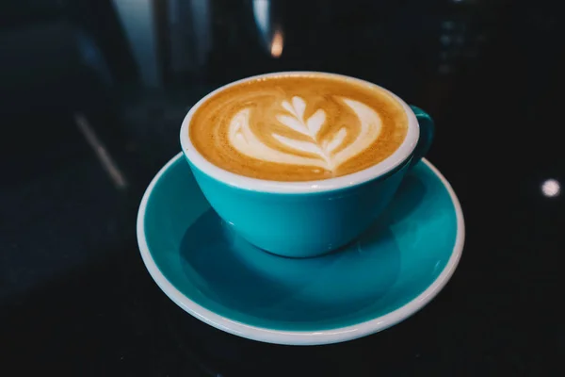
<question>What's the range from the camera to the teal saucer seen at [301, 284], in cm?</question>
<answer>The depth is 23.4 cm.</answer>
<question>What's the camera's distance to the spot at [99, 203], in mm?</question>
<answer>287 mm or so.</answer>
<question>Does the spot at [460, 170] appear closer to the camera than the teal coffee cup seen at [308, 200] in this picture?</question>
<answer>no</answer>
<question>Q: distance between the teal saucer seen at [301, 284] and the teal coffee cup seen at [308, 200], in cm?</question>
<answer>Somewhere around 4.7 cm.</answer>
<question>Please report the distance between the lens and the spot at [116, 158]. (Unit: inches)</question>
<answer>About 12.6 in.</answer>
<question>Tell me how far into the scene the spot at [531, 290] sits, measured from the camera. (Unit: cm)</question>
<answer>Approximately 23.1 cm.</answer>
